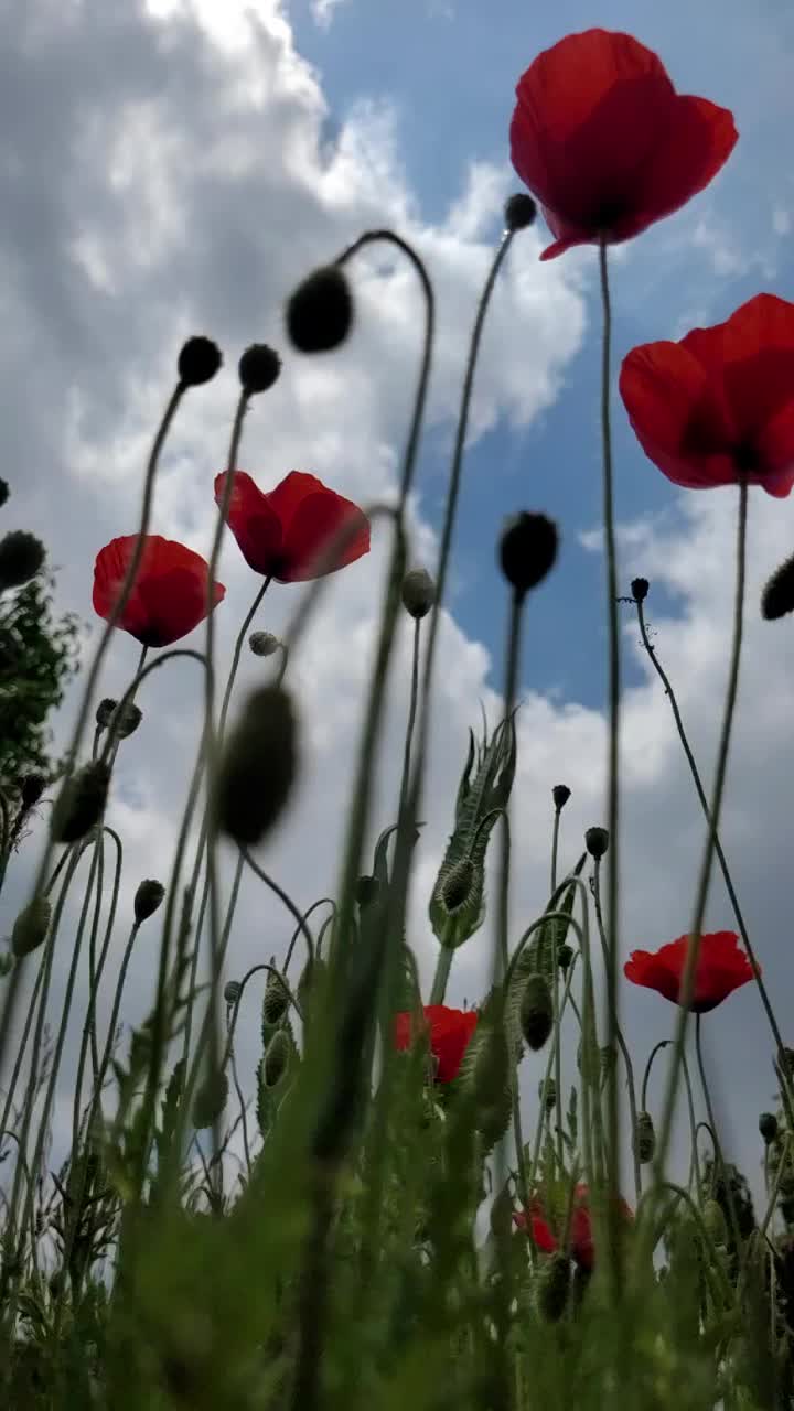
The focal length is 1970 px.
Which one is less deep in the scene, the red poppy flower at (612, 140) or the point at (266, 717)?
The point at (266, 717).
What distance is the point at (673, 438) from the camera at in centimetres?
65.9 centimetres.
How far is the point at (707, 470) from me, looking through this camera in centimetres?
66.0 centimetres.
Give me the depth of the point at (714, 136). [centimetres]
62.1 centimetres.
